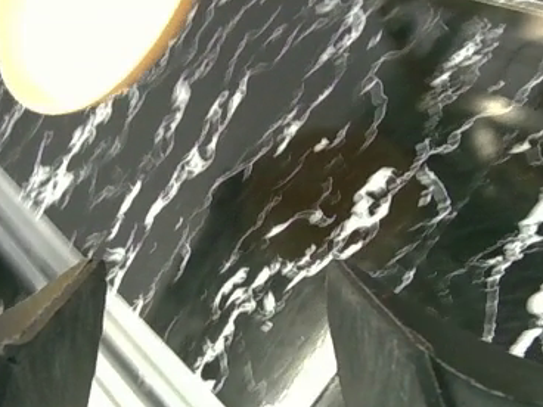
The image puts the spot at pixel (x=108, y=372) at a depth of 45.5 cm.
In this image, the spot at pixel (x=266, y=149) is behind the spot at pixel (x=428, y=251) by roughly 8.3 cm.
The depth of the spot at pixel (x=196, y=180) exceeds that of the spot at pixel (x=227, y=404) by 8.3 cm.
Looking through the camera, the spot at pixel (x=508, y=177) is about 37.8 cm away.
